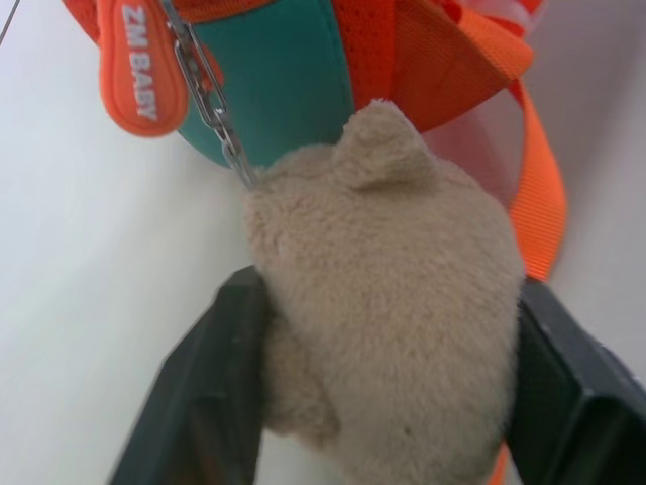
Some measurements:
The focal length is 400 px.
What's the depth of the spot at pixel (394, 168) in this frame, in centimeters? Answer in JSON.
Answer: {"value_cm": 7.6}
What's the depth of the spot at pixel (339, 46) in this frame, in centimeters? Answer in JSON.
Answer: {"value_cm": 10.3}
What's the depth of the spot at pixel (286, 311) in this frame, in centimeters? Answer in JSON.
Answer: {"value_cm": 7.5}
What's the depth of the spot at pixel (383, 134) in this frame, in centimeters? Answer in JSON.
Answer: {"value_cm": 7.4}
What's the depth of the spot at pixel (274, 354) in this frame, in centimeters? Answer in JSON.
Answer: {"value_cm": 7.4}
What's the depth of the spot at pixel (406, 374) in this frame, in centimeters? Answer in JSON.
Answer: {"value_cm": 6.4}
